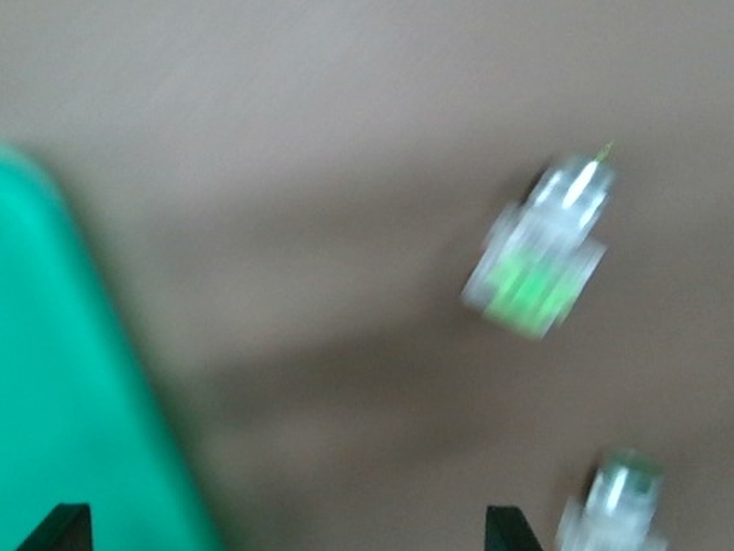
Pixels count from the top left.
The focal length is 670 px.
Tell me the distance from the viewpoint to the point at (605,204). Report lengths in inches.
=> approximately 11.3 inches
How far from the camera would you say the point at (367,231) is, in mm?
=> approximately 282 millimetres
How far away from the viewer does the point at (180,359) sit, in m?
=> approximately 0.289 metres
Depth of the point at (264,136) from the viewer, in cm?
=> approximately 26.9 centimetres
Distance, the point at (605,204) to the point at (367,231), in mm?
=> approximately 101 millimetres
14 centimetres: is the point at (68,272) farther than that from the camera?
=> yes
